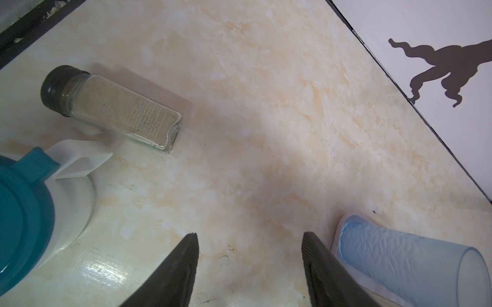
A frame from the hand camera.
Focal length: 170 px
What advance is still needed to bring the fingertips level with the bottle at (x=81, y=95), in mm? 90 mm.
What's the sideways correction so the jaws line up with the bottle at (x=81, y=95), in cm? Left: 14.3 cm.
